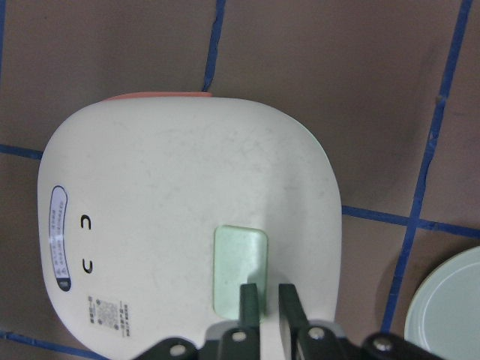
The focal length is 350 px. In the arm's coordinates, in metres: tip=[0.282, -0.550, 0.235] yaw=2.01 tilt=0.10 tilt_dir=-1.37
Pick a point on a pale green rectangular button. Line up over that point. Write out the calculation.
Pale green rectangular button: at (240, 263)
Where the gripper would land: (269, 278)
Gap right in the picture ~ -0.016 m
Gap up in the picture ~ 0.010 m
Picture right, in the arm's axes = (cos(yaw), sin(yaw)) = (cos(2.01), sin(2.01)) = (-0.425, 0.905)
Picture up, in the arm's axes = (-sin(yaw), cos(yaw)) = (-0.905, -0.425)
Move = gap right * picture right + gap up * picture up = -0.016 * (-0.425, 0.905) + 0.010 * (-0.905, -0.425) = (-0.002, -0.019) m
Target = tip + move = (0.282, -0.550) + (-0.002, -0.019) = (0.280, -0.569) m
Length of the move = sqrt((-0.002)**2 + (-0.019)**2) = 0.019 m
Already lined up (within 0.02 m)? 0.019 < 0.02, so yes
